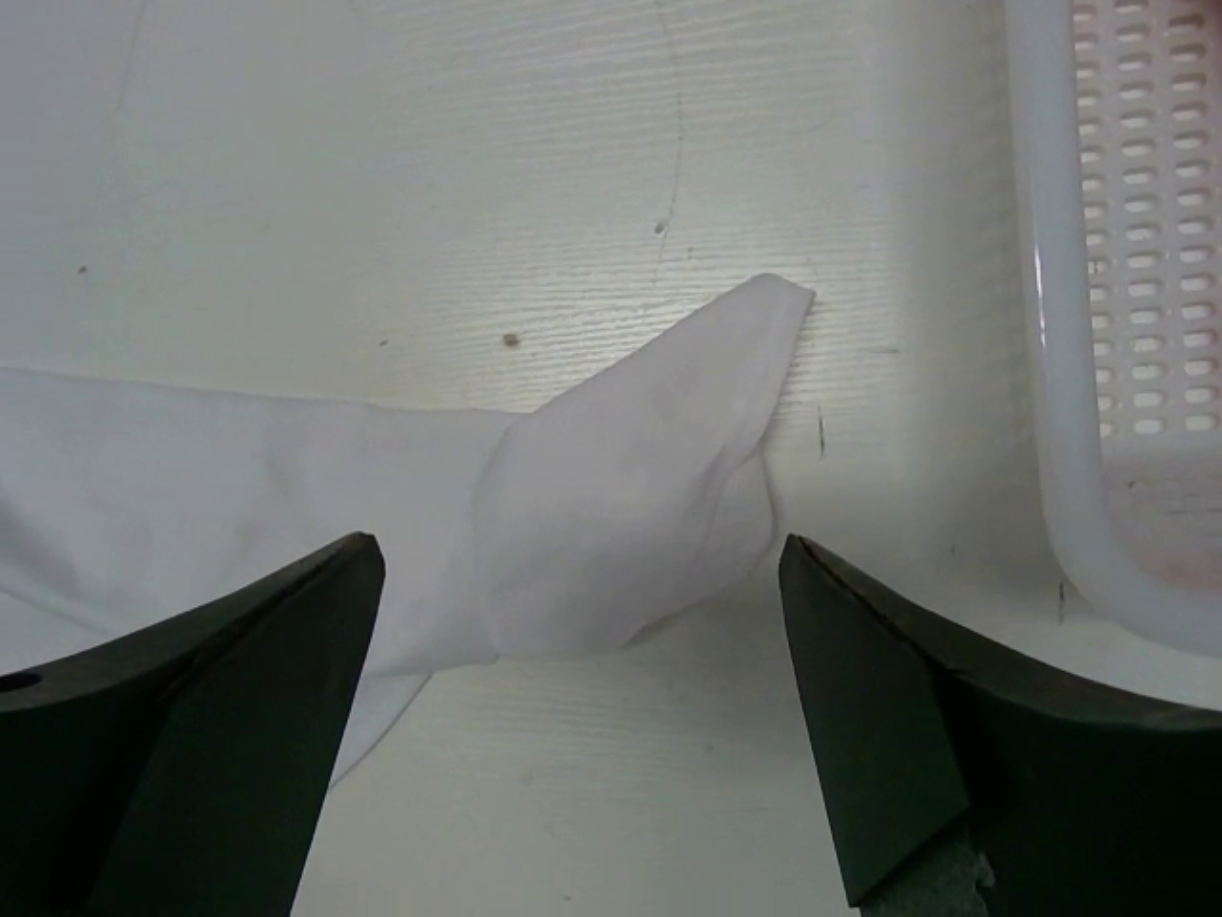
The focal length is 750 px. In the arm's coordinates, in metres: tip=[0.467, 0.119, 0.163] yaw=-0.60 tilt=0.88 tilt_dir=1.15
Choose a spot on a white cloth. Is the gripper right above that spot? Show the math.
White cloth: at (541, 533)
Where the gripper would land: (669, 506)
Offset right in the image: about -0.046 m
Offset up in the image: about -0.009 m
Image right, in the arm's axes = (cos(yaw), sin(yaw)) = (cos(-0.60), sin(-0.60)) = (0.825, -0.565)
Image up, in the arm's axes = (-sin(yaw), cos(yaw)) = (0.565, 0.825)
Move = offset right * image right + offset up * image up = -0.046 * (0.825, -0.565) + (-0.009) * (0.565, 0.825) = (-0.043, 0.019) m
Goal = tip + move = (0.467, 0.119) + (-0.043, 0.019) = (0.424, 0.138) m
Distance to move = sqrt((-0.043)^2 + 0.019^2) = 0.047 m
Lined up (within 0.02 m)? 0.047 >= 0.02, so no
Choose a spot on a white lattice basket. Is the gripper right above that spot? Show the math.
White lattice basket: at (1114, 77)
Where the gripper would land: (669, 506)
Offset right in the image: about 0.150 m
Offset up in the image: about 0.150 m
Image right, in the arm's axes = (cos(yaw), sin(yaw)) = (cos(-0.60), sin(-0.60)) = (0.825, -0.565)
Image up, in the arm's axes = (-sin(yaw), cos(yaw)) = (0.565, 0.825)
Move = offset right * image right + offset up * image up = 0.150 * (0.825, -0.565) + 0.150 * (0.565, 0.825) = (0.208, 0.039) m
Goal = tip + move = (0.467, 0.119) + (0.208, 0.039) = (0.675, 0.158) m
Distance to move = sqrt(0.208^2 + 0.039^2) = 0.212 m
Lined up (within 0.02 m)? 0.212 >= 0.02, so no
